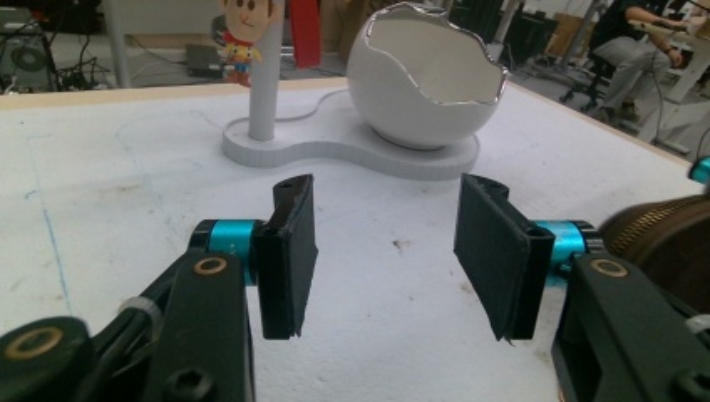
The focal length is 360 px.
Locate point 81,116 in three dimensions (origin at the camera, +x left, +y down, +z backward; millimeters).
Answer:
(216, -67, -285)

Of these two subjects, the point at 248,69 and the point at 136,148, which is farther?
the point at 136,148

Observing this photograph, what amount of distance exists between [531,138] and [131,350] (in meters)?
0.481

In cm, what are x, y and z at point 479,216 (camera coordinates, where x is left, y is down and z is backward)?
(-3.3, 0.4, -9.5)

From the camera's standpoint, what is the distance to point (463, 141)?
0.365 m

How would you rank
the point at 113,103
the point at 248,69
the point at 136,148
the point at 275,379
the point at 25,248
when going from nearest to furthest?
the point at 275,379 → the point at 25,248 → the point at 248,69 → the point at 136,148 → the point at 113,103

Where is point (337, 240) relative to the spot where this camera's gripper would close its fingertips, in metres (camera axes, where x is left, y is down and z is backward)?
(0.021, 0.017, -0.118)

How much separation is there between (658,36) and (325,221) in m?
3.297

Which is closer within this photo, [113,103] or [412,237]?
[412,237]

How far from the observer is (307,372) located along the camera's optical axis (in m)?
0.160

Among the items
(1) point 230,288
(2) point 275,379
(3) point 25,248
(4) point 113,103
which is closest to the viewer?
(1) point 230,288

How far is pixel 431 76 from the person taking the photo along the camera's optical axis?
1.213 ft

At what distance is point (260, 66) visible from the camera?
0.829 feet

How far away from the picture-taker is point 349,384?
159 mm

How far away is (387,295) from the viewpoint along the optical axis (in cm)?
20.4

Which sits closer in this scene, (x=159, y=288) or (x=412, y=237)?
(x=159, y=288)

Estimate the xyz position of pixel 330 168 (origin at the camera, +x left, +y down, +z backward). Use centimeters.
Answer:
(2.0, -2.7, -29.8)

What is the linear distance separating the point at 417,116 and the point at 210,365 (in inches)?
10.26

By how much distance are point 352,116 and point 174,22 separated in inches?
63.73

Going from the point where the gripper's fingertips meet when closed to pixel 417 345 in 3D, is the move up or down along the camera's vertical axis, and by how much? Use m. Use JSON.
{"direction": "down", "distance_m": 0.065}

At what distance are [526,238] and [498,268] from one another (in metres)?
0.013

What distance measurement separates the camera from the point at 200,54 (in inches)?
82.86

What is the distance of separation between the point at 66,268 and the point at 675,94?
3.460m

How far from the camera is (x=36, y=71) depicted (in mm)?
1216

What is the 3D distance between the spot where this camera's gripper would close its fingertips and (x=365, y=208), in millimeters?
151

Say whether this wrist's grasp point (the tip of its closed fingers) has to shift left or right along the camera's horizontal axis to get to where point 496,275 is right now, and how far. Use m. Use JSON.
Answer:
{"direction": "right", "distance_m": 0.024}

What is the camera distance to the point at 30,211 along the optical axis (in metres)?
0.199
